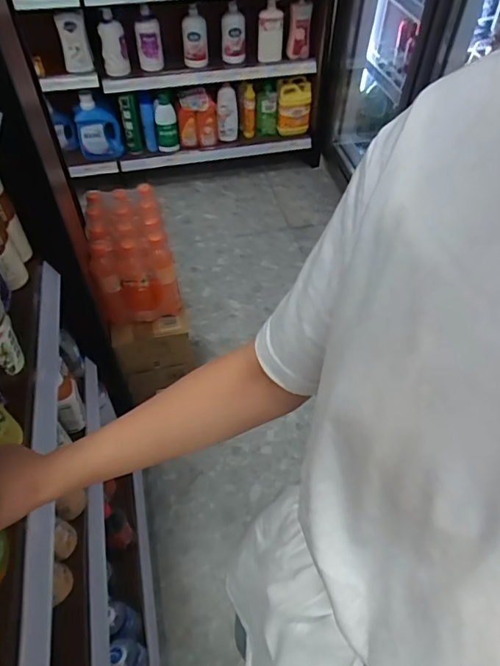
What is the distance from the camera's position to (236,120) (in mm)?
2352

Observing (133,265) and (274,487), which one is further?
(274,487)

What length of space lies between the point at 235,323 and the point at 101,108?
3.851 ft

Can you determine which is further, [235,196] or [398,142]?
[235,196]

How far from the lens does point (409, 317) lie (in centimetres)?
22.0

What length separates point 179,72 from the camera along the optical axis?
6.657ft

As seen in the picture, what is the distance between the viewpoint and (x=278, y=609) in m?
0.374

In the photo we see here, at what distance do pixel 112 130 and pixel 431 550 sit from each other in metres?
2.372

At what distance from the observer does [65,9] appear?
169.4 cm

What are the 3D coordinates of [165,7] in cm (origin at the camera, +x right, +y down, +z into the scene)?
(-31.9, -123.5, 178.7)

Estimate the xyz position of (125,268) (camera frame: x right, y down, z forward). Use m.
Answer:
(-0.285, -0.147, 1.076)

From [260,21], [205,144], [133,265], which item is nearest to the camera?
[133,265]

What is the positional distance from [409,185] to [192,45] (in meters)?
2.115

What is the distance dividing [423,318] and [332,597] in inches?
6.99

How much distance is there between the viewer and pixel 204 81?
6.795ft

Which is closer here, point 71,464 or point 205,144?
point 71,464

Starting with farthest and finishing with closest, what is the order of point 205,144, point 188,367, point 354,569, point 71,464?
point 205,144 > point 188,367 > point 71,464 > point 354,569

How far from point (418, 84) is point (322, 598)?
1.486 meters

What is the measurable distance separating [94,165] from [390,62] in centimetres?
141.0

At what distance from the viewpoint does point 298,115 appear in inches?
90.24

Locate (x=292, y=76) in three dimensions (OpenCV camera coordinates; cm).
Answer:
(18.8, -114.1, 209.1)

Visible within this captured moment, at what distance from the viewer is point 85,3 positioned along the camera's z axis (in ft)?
5.617

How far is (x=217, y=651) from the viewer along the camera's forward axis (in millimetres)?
1173
